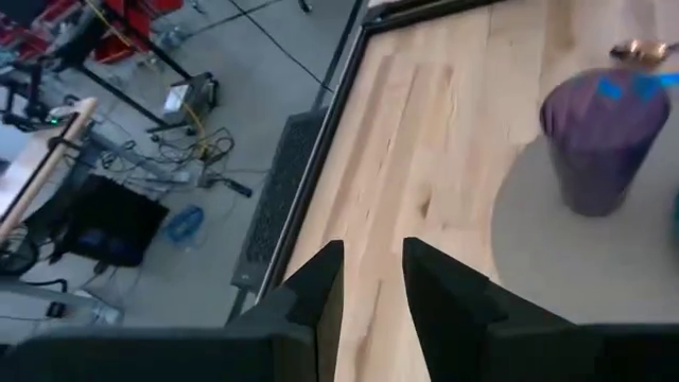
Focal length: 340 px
**Question:** Tell me how far into the scene point (204,250) sits, measured from the camera.
**Answer:** Depth: 2.08 m.

**Question:** Where along the depth axis is point (22,232), counting from the camera?
**Answer:** 2.07 m.

**Question:** i need the depth for point (360,279)
**Answer:** Its depth is about 0.52 m.

**Question:** distance camera point (364,186)
**Answer:** Its depth is about 0.60 m.

**Question:** Estimate the camera's range to point (483,159).
**Answer:** Somewhere near 0.51 m.

**Question:** Which of point (128,313) and point (314,47) is the camera farther from?
**Answer:** That's point (314,47).

**Question:** how far point (360,279) from point (314,47)
**Answer:** Somewhere around 2.44 m.

